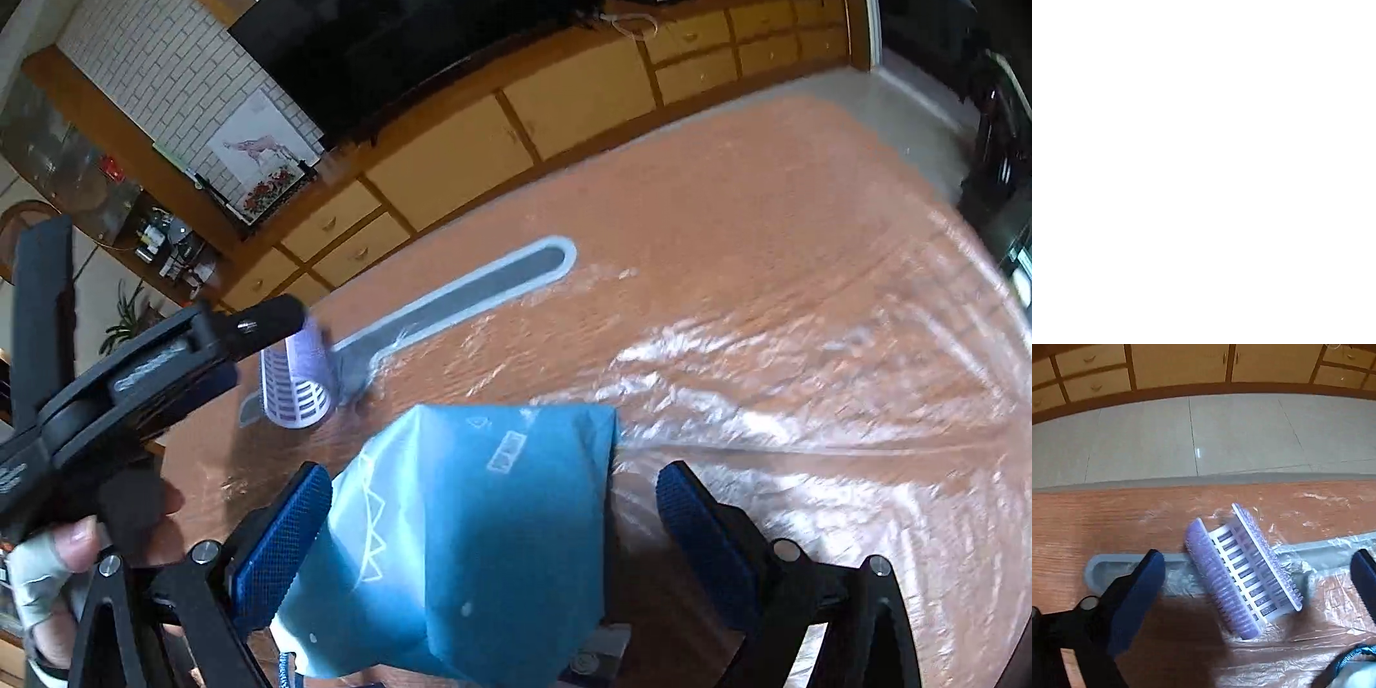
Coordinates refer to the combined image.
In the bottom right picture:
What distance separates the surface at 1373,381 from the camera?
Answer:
Around 132.7 cm.
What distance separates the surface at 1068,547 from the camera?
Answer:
Around 16.3 cm.
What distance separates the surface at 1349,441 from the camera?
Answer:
Around 125.2 cm.
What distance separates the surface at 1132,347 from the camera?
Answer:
Around 104.2 cm.
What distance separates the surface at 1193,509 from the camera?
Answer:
Around 17.6 cm.
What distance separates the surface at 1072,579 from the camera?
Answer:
Around 15.3 cm.
